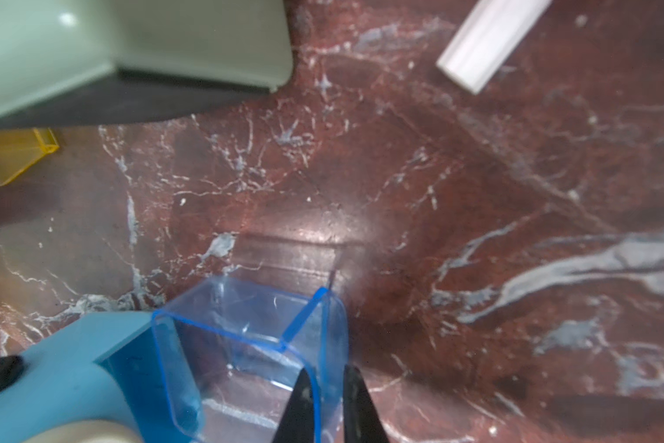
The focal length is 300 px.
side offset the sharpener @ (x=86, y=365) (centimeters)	8.0 left
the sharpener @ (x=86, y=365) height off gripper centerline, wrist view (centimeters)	0.3 up
